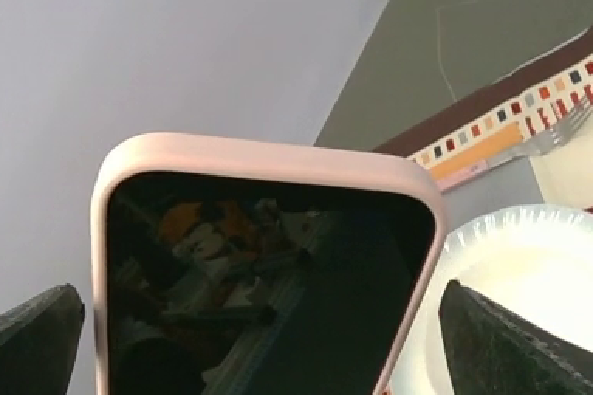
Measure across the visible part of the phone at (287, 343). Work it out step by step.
Actual size ≈ 7.3 cm
Endpoints: (95, 324), (397, 355)
Size in the image = sqrt((397 - 95)^2 + (355 - 324)^2) = 304 px
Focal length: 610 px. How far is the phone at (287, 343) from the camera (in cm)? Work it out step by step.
Depth = focal length * actual size / size in the image = 610 * 7.3 / 304 = 14.6 cm
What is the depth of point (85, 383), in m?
0.702
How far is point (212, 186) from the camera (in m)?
0.117
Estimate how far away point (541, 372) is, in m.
0.096
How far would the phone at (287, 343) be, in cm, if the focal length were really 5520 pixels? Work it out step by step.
Depth = focal length * actual size / size in the image = 5520 * 7.3 / 304 = 132.6 cm
